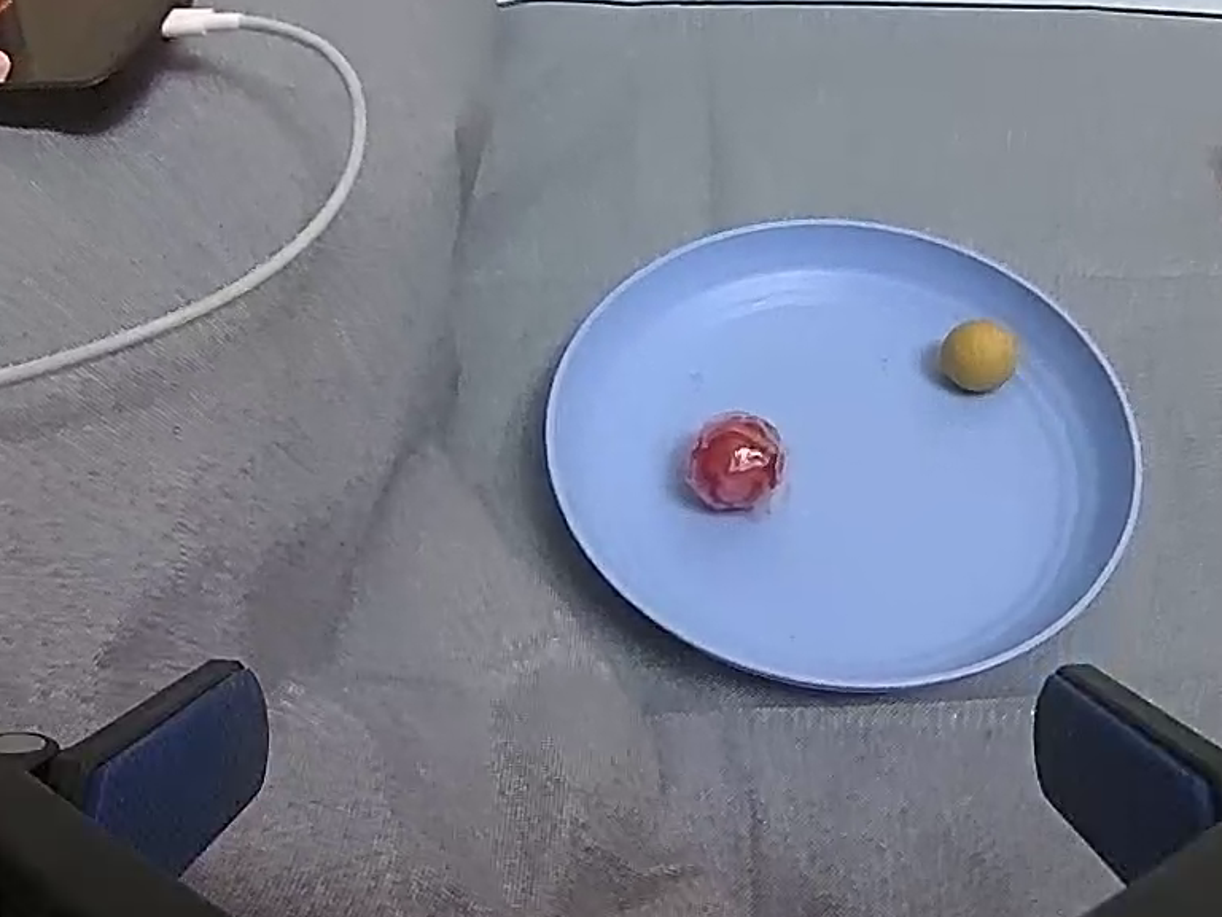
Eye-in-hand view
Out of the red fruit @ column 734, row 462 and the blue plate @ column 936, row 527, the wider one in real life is the blue plate.
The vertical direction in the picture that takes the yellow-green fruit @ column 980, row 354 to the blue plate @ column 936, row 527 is down.
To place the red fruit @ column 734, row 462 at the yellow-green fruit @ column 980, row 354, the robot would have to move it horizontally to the right in the image.
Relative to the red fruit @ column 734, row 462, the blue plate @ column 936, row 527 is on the right in the image.
